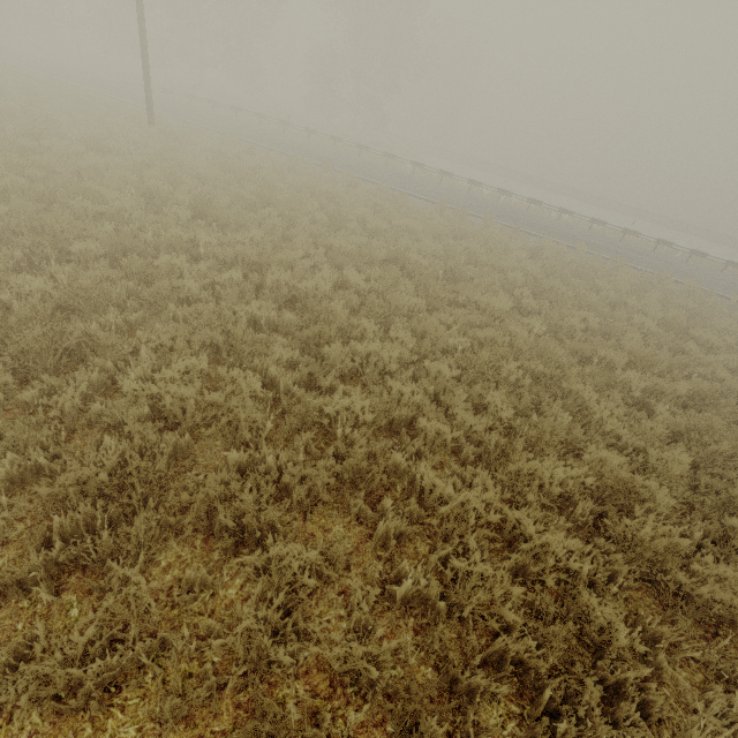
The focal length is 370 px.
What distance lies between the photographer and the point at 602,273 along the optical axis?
46.9 ft

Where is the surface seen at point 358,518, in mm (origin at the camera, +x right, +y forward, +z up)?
(-114, 3848, -1557)

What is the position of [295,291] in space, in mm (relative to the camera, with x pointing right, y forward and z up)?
(-1488, 7496, 1581)

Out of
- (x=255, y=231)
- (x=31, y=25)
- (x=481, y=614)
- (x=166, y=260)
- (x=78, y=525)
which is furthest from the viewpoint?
(x=31, y=25)

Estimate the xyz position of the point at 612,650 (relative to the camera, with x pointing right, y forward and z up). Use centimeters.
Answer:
(210, 318, -243)

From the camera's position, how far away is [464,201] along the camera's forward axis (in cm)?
2022

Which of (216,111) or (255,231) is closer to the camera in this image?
(255,231)

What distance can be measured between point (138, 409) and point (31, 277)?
8.76 ft

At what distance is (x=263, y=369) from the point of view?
198 inches

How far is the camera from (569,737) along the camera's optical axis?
2570 millimetres

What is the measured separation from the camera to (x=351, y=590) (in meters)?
3.07

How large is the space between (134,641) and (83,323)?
379 centimetres

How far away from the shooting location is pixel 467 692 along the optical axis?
2.82m

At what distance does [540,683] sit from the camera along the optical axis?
2.88 meters

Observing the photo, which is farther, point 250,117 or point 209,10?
point 209,10

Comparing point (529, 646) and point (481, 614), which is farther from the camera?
point (481, 614)

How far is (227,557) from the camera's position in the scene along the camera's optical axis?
3.25 metres

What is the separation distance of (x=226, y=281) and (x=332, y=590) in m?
5.37

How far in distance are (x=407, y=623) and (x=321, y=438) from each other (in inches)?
85.0

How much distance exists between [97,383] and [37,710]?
298 centimetres

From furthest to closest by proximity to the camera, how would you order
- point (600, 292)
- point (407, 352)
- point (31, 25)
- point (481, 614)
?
1. point (31, 25)
2. point (600, 292)
3. point (407, 352)
4. point (481, 614)

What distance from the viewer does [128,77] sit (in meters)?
31.8
